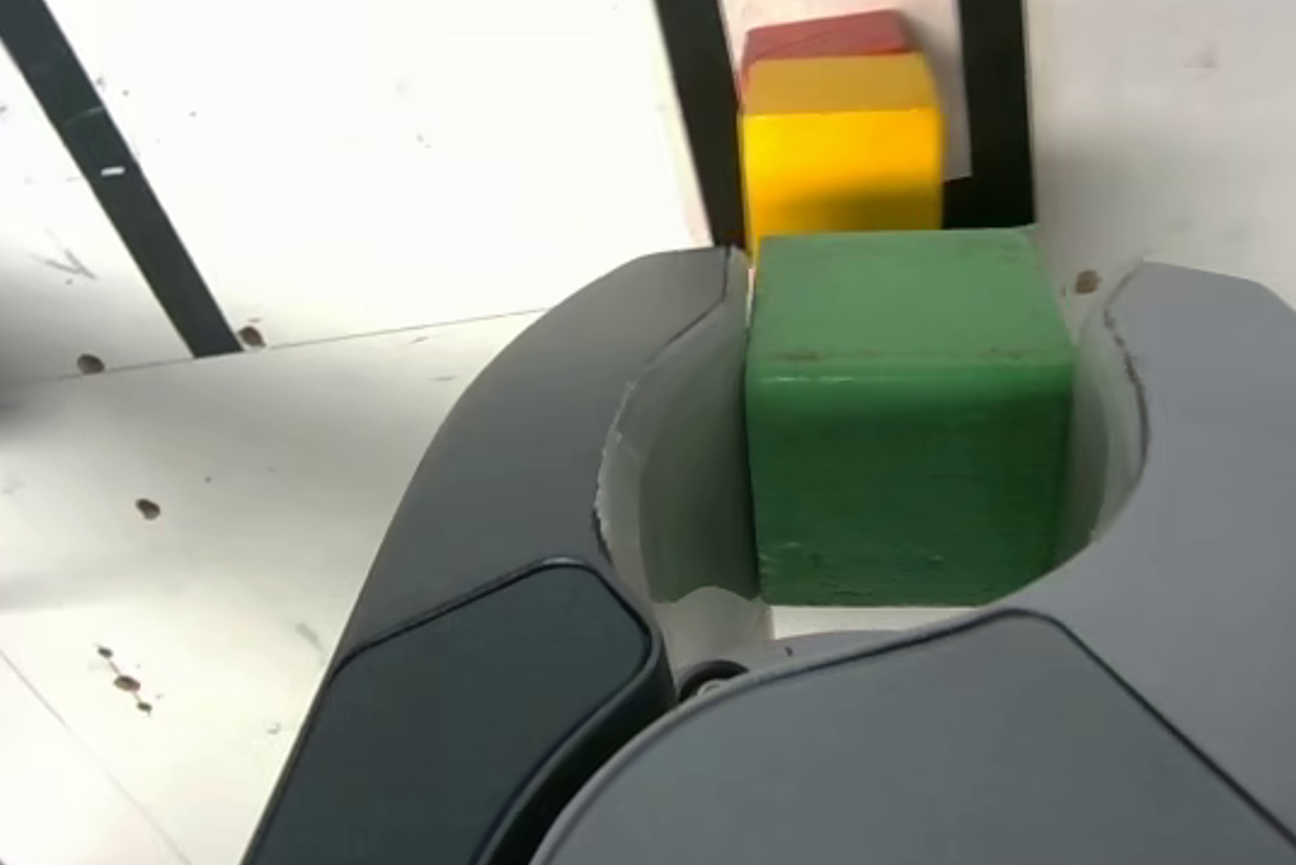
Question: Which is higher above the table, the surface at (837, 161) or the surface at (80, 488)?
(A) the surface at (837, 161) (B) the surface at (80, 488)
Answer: (A)

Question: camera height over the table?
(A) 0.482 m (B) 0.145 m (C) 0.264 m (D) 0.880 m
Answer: (C)

